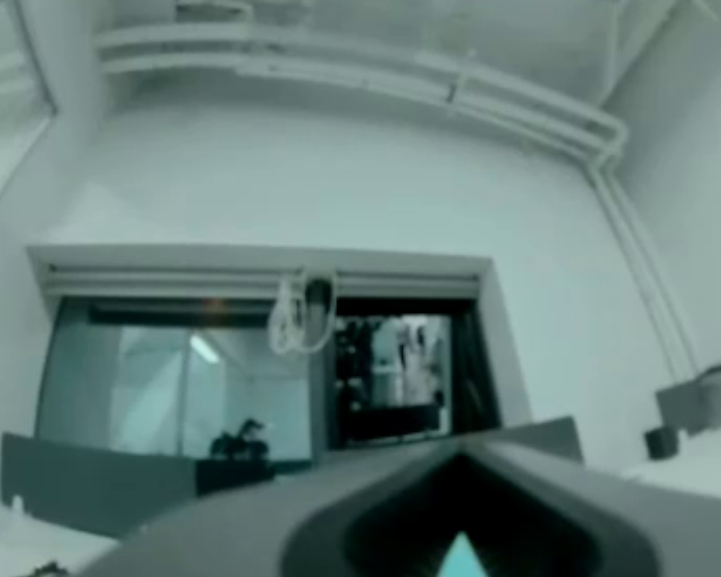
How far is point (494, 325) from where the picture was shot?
1332 millimetres

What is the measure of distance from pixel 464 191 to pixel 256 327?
4.274ft

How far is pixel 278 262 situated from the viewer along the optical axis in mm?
1361

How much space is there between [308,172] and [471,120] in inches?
49.42

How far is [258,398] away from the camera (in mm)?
1540

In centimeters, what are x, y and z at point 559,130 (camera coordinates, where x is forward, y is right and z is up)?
(169.4, 126.9, 109.9)

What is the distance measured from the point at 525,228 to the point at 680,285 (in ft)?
3.819

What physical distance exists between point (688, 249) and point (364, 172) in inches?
79.92

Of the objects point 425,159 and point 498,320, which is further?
point 425,159

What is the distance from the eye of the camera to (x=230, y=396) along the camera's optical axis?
1.551 m

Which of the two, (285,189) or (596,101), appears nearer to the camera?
(285,189)

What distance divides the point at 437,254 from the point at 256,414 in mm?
1155

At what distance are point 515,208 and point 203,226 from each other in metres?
1.524

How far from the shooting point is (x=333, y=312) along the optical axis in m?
1.376

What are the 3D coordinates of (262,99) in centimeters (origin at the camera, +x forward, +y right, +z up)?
(176.9, -63.1, 110.3)

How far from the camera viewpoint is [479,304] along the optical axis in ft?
4.883

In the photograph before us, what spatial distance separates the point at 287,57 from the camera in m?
1.491

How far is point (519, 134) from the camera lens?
6.439 ft

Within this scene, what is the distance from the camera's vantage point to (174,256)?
130.2 centimetres

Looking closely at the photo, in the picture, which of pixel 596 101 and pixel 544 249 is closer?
pixel 544 249

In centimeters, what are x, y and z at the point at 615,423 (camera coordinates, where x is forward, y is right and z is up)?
(100.4, 106.9, -61.2)
